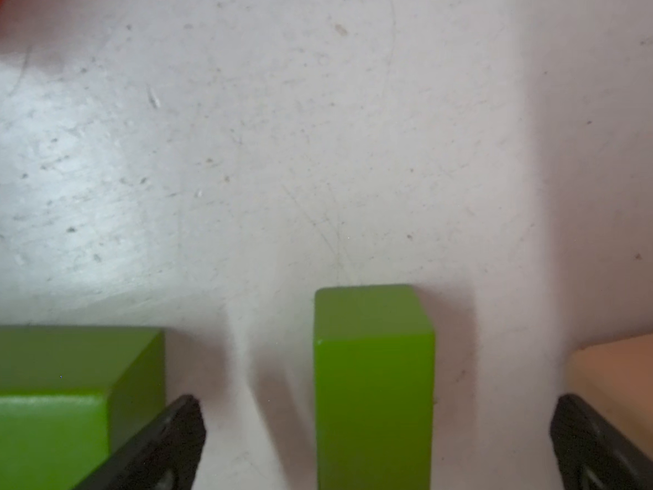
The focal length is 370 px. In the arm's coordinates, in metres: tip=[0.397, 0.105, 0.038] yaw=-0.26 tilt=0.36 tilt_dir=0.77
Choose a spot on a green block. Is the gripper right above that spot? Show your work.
Green block: at (372, 390)
Where the gripper would land: (384, 416)
Offset right in the picture ≈ -0.003 m
Offset up in the picture ≈ 0.007 m
Picture right, in the arm's axes = (cos(yaw), sin(yaw)) = (cos(-0.26), sin(-0.26)) = (0.966, -0.257)
Picture up, in the arm's axes = (-sin(yaw), cos(yaw)) = (0.257, 0.966)
Move = offset right × picture right + offset up × picture up = -0.003 × (0.966, -0.257) + 0.007 × (0.257, 0.966) = (-0.001, 0.008) m
Target = tip + move = (0.397, 0.105) + (-0.001, 0.008) = (0.396, 0.113) m
Length of the move = √((-0.001)² + 0.008²) = 0.008 m
Lined up (within 0.02 m)? 0.008 < 0.02, so yes
